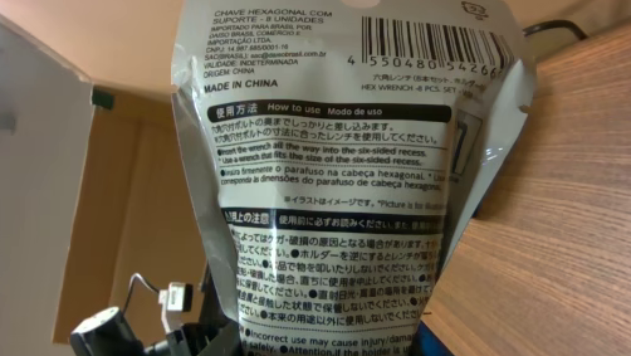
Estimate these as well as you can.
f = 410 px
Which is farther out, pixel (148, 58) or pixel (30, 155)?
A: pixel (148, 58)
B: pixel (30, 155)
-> B
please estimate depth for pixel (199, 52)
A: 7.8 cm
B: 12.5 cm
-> A
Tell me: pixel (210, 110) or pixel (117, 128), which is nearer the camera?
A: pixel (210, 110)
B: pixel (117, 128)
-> A
